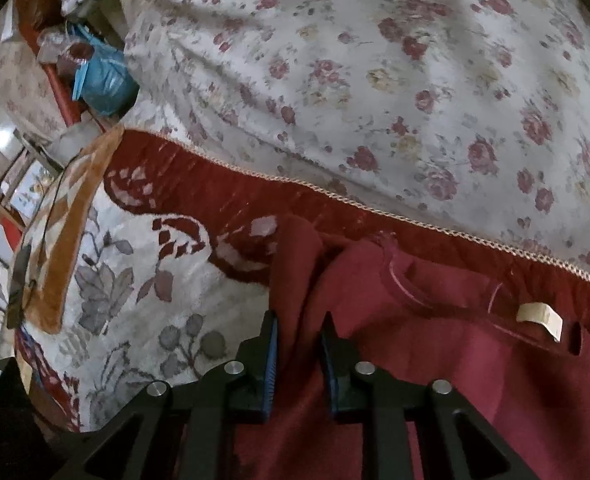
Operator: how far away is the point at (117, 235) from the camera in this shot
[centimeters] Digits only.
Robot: 30.9
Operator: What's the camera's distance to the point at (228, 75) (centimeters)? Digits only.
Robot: 27.5
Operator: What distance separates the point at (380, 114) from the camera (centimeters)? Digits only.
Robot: 19.7
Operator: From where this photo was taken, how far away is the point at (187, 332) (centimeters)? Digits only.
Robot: 20.4
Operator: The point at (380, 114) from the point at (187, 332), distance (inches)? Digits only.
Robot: 10.2
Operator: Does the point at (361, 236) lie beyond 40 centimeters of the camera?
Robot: No.
